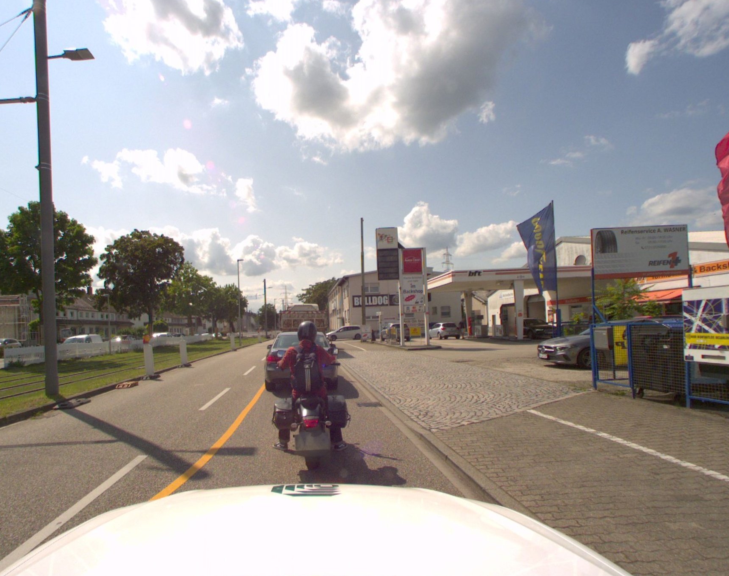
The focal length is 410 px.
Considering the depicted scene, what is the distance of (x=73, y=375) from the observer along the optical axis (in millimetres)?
14651

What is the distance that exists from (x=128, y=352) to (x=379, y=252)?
861 inches

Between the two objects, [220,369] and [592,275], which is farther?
[220,369]

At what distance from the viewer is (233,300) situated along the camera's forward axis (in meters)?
75.0

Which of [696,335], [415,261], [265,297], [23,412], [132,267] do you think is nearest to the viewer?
[696,335]

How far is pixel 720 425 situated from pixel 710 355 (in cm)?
100

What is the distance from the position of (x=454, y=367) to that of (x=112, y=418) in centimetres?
1018

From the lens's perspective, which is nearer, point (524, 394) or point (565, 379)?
point (524, 394)

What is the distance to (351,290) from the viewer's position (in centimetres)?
5022

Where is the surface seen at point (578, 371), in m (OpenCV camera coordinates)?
(5.68, 2.30, 12.18)

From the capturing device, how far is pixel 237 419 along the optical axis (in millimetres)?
6677

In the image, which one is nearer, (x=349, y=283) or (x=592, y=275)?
(x=592, y=275)

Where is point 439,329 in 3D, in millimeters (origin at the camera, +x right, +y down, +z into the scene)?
(6189, 3641, 37212)

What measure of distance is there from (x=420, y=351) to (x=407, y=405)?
586 inches

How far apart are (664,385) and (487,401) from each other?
2654mm

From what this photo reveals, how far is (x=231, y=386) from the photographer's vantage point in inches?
420

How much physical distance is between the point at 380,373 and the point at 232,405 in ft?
19.9

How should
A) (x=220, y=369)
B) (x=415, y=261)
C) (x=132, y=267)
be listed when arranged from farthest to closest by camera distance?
(x=132, y=267) → (x=415, y=261) → (x=220, y=369)

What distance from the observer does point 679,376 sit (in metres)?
7.34

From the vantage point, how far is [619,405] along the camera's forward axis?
7202 millimetres

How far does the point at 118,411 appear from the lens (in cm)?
745

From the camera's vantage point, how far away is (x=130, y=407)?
7.85m

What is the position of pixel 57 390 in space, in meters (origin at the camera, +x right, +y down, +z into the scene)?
(-7.75, 2.50, 9.11)
